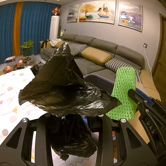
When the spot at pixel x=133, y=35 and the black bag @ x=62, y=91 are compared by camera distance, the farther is the spot at pixel x=133, y=35.
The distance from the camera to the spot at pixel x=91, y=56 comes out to 1542mm.
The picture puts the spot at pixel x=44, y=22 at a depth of 2111mm.
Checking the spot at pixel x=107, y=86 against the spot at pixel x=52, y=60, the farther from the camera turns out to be the spot at pixel x=107, y=86.
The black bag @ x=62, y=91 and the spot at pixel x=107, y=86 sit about 296mm from each other.
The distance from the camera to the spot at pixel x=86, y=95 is 74mm.
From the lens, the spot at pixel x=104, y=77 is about 1089mm away.
